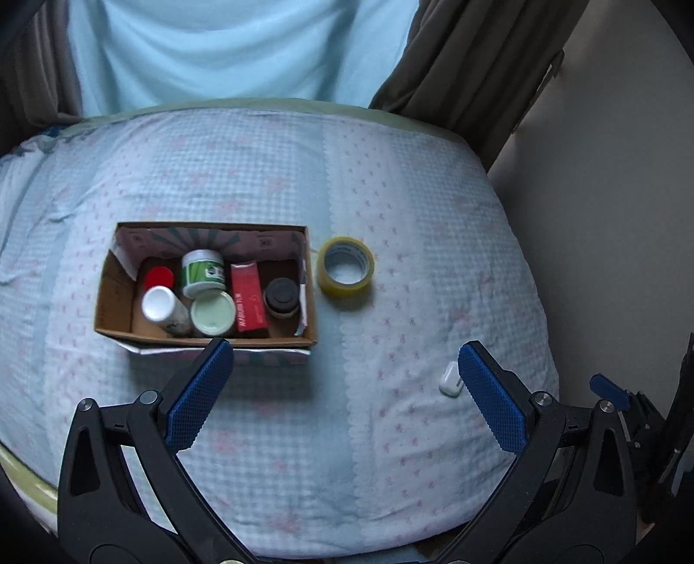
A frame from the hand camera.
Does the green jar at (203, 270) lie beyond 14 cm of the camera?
yes
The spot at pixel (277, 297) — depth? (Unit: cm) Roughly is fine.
Maybe 37 cm.
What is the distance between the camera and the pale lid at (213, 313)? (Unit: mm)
That's 347 mm.
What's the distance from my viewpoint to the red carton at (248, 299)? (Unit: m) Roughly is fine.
Approximately 0.37 m.
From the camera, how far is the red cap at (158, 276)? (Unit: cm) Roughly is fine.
Roughly 34 cm.
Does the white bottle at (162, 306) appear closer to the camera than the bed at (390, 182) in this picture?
yes
